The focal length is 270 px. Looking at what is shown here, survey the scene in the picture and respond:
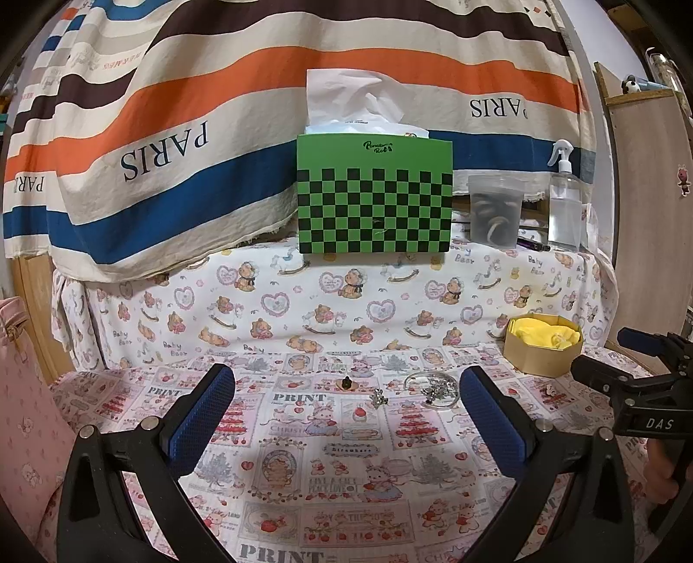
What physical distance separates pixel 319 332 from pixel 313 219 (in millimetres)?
145

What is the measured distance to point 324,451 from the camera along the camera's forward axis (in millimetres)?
188

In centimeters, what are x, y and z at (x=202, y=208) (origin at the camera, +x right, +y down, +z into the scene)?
(-17.0, -9.6, 27.4)

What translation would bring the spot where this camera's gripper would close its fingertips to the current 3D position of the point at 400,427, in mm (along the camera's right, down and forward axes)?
(51, 92, 85)

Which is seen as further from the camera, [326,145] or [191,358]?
[191,358]

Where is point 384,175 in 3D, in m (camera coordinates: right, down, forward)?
(0.042, -0.120, 0.261)

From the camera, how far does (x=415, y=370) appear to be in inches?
12.16

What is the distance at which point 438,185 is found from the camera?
10.52 inches

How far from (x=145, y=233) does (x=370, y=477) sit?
356mm

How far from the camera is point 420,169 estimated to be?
0.260m

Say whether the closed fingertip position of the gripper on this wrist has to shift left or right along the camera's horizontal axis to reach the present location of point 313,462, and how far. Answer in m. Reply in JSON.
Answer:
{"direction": "left", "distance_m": 0.024}

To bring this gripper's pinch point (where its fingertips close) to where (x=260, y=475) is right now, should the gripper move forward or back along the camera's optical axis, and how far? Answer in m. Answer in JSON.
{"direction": "forward", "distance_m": 0.030}

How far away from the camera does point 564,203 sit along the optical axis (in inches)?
13.49

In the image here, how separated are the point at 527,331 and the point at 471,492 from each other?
276mm

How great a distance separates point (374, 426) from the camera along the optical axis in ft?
0.715

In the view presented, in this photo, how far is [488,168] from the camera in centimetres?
37.4

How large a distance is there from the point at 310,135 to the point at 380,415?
0.953 ft

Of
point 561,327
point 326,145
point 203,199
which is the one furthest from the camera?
point 561,327

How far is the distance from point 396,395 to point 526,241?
0.322 metres

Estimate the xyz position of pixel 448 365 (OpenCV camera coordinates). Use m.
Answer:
(0.133, 0.097, 0.311)

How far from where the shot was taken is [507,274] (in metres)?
0.328

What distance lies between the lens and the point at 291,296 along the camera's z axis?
1.054ft

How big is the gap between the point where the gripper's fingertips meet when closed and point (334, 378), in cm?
17.5

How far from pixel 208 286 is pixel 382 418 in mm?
259

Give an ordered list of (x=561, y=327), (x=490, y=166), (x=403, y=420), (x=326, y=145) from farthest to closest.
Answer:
1. (x=490, y=166)
2. (x=561, y=327)
3. (x=326, y=145)
4. (x=403, y=420)

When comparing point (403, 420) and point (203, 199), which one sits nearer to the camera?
point (403, 420)

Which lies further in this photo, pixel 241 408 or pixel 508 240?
pixel 508 240
